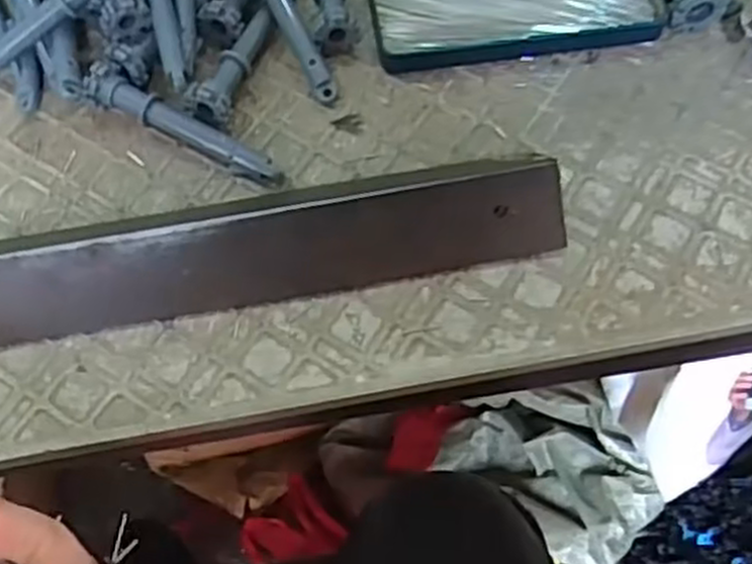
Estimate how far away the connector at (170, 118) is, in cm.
34.6
